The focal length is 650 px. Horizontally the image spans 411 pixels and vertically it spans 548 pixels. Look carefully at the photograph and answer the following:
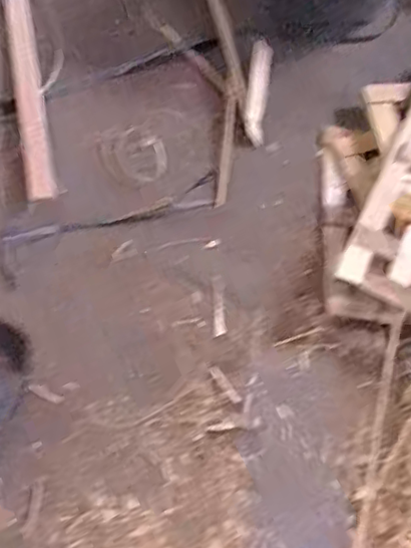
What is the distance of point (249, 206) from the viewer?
0.661m

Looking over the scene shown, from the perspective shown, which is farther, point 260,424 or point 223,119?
point 223,119

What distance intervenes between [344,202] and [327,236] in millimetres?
46

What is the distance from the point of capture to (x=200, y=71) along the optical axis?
28.08 inches

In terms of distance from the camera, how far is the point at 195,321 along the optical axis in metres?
0.613

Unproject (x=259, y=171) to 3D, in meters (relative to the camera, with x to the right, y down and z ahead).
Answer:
(0.057, -0.109, 0.674)

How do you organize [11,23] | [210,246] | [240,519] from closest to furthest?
[240,519], [210,246], [11,23]

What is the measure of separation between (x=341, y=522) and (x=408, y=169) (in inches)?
13.25

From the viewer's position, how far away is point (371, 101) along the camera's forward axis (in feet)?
2.268

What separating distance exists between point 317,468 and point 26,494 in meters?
0.245

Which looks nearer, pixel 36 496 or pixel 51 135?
pixel 36 496

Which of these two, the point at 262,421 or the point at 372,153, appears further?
the point at 372,153

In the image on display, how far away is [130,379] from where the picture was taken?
1.932ft

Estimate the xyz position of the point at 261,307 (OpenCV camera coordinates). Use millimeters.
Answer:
(53, 32, 621)

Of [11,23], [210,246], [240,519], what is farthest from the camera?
[11,23]

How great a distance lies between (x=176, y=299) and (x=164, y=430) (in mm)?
119

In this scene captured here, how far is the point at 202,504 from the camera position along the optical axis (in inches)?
21.80

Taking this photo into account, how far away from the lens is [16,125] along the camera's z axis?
67.3 cm

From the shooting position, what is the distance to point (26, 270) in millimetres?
614

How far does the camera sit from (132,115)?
0.682 m

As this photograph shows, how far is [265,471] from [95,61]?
465 mm

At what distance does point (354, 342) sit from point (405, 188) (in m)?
0.163

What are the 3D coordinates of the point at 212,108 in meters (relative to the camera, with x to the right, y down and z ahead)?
(0.007, -0.179, 0.690)
